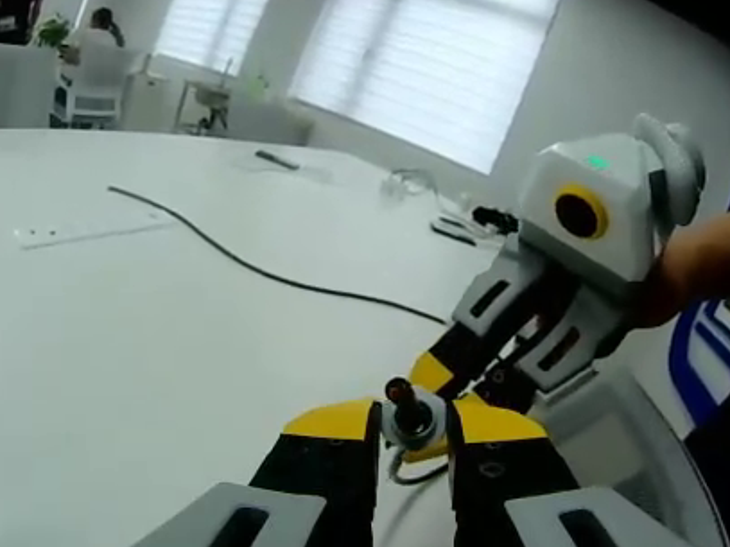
<question>What's the z-distance of the point at (356, 194) from the camera?</question>
<answer>The point at (356, 194) sits about 51.6 in away.</answer>
<question>Along the viewing direction, how far away is the point at (655, 176)?</question>
<answer>It's 5.0 in away.</answer>
<question>Going by depth from the camera, is the point at (565, 29) the nearer one relative to the point at (400, 11)?</question>
<answer>yes</answer>
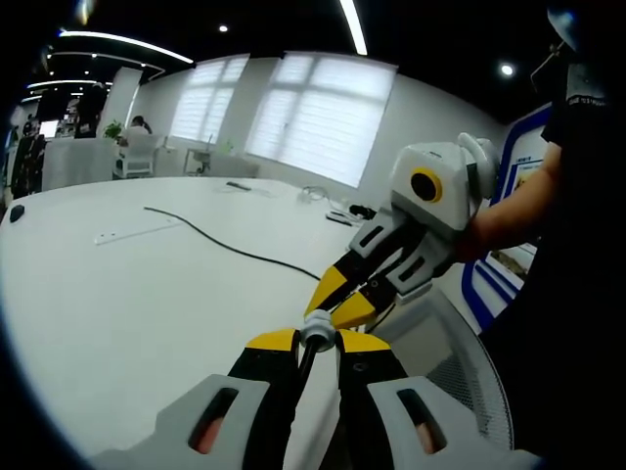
<question>What's the z-distance of the point at (150, 209) from the camera?</question>
<answer>The point at (150, 209) sits about 20.9 in away.</answer>
<question>Along the viewing direction, how far away is the point at (469, 224)?</question>
<answer>It's 5.1 in away.</answer>
<question>Going by depth from the camera, is the point at (230, 91) the nearer one relative to the point at (285, 333)?</question>
<answer>no</answer>
